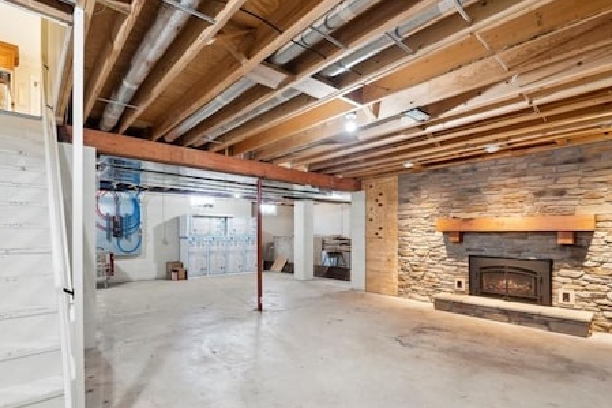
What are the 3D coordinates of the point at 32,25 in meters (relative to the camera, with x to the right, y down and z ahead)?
(-4.74, -3.03, 5.69)

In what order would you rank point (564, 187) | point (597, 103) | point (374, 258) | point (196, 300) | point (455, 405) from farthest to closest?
point (374, 258) → point (196, 300) → point (564, 187) → point (597, 103) → point (455, 405)

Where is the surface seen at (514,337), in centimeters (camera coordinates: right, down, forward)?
(237, 155, 372)

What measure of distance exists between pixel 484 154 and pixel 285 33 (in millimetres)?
4075

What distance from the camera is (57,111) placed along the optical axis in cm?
322

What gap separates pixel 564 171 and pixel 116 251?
8734mm

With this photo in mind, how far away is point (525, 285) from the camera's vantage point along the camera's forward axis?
15.2 feet

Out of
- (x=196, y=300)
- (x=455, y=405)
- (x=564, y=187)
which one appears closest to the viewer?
(x=455, y=405)

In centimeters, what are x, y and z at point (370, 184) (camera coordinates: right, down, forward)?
(127, -34, 675)

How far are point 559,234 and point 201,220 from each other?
24.8ft

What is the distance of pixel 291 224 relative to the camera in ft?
38.1

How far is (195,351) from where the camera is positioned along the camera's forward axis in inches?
122

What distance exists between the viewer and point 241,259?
9.40 m

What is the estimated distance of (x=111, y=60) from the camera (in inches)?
87.9

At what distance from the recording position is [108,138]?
3.66 metres

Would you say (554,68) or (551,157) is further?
(551,157)

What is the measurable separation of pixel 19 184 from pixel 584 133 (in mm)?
5573

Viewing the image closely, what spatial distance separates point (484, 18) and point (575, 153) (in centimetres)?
351

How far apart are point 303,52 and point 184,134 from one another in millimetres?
2320

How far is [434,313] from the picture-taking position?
4.82 m

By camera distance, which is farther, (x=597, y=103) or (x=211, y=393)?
(x=597, y=103)

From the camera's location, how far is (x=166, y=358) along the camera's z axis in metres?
2.91

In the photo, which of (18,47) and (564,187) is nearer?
(564,187)
